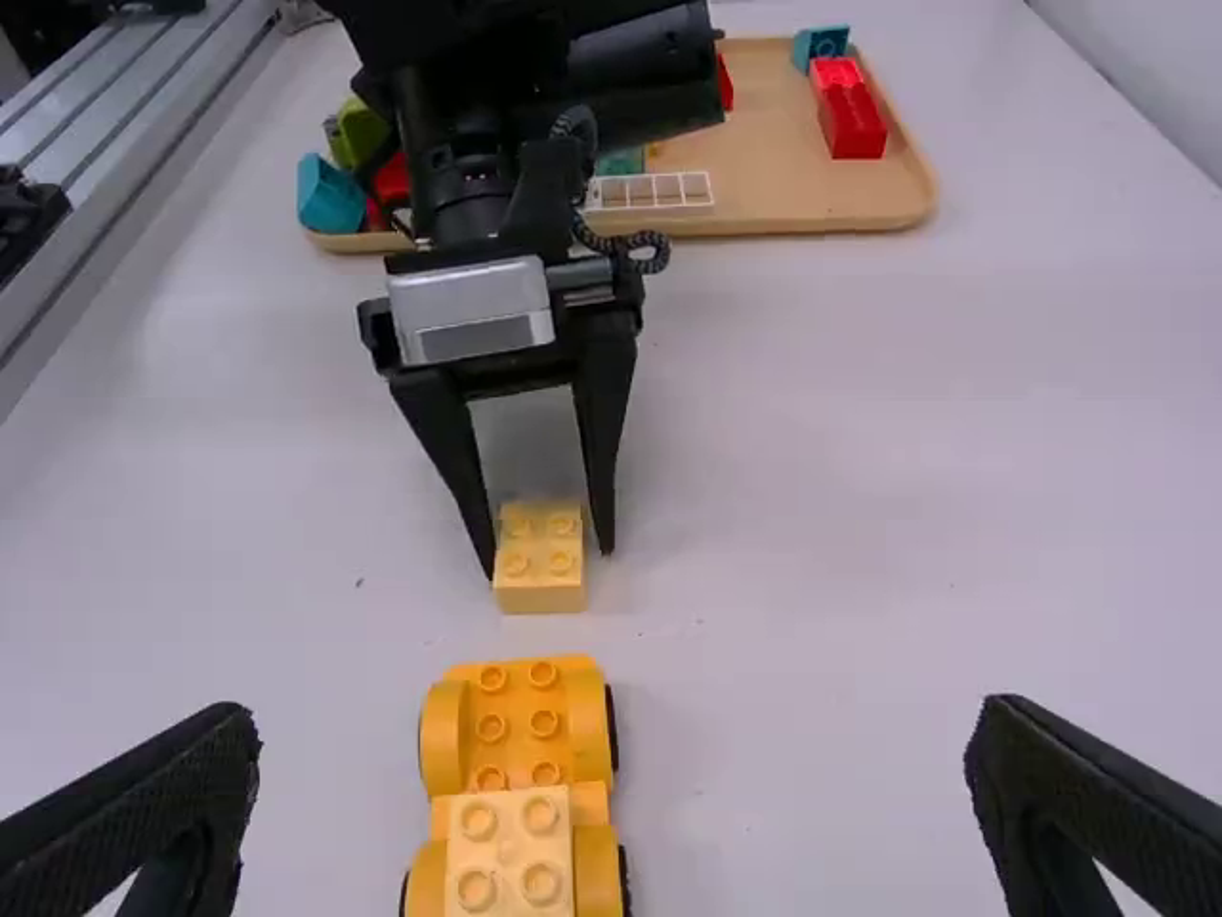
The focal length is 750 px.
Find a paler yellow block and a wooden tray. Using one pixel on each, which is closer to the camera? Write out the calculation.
Paler yellow block: at (541, 549), depth ≈ 27.5 cm
Wooden tray: at (778, 182), depth ≈ 46.7 cm
Depths: 27.5 < 46.7
Answer: paler yellow block
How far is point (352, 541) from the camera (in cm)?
30.4
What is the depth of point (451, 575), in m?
0.292
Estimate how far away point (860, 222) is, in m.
0.424
